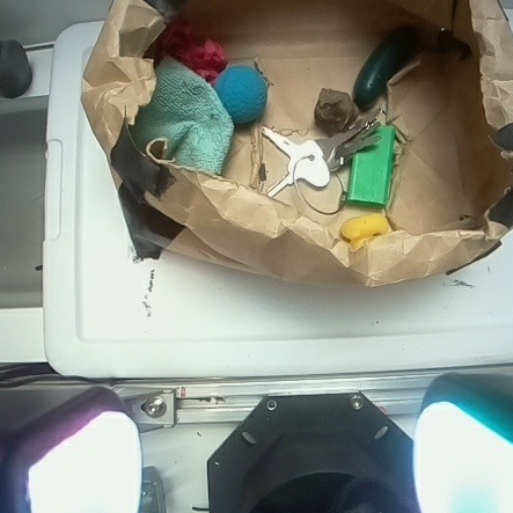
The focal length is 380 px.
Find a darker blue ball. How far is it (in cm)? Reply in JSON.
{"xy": [242, 93], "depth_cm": 26.7}
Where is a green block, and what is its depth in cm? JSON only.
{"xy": [372, 167], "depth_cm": 28.4}
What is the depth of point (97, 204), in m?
0.30
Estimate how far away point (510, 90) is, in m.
0.19
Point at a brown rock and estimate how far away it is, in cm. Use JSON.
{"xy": [335, 108], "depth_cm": 27.4}
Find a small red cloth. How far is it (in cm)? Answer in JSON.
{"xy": [188, 44], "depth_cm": 27.1}
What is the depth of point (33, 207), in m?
0.33
